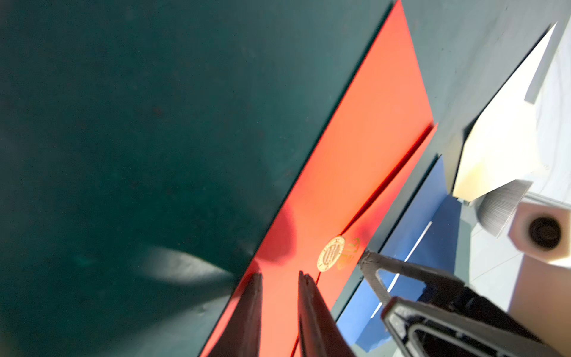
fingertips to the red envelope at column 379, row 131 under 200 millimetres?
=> yes
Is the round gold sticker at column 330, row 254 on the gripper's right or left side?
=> right
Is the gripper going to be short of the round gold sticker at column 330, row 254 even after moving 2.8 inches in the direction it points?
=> no
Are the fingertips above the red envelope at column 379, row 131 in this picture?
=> no
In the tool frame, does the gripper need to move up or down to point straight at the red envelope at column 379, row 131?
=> up
